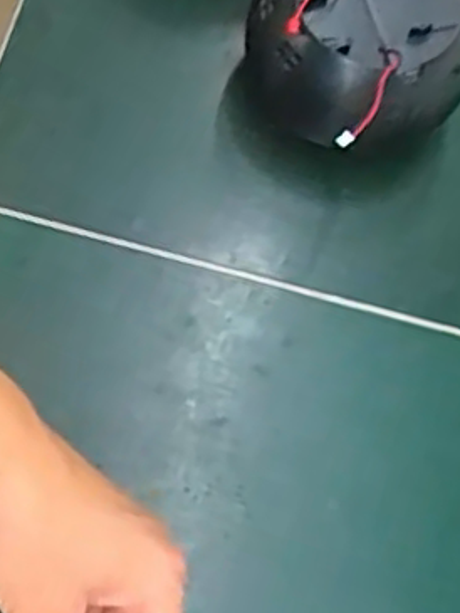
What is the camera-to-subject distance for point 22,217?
547 mm

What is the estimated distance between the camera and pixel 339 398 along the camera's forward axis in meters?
0.543

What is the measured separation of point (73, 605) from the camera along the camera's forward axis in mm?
360

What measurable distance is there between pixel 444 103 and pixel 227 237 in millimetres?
144

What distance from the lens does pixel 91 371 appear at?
530 millimetres

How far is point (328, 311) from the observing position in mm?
554

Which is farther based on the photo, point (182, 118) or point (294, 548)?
point (182, 118)

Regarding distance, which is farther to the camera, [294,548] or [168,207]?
[168,207]

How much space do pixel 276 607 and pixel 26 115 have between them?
31.8 cm

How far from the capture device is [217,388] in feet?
1.749

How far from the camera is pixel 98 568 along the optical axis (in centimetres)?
36.0

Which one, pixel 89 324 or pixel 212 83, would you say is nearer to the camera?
pixel 89 324

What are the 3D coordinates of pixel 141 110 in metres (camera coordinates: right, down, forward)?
(-0.056, -0.125, 0.590)

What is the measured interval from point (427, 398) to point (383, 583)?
0.333 feet

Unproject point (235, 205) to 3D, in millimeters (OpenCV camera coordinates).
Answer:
(3, -61, 573)

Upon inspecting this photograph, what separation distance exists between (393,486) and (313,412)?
5.8cm

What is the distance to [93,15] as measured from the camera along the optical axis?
0.600 m

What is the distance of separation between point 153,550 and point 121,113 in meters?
0.308

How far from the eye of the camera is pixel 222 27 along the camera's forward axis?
1.963 ft

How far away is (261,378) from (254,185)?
11.9 cm

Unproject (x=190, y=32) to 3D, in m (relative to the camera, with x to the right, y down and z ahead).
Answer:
(-0.025, -0.178, 0.600)
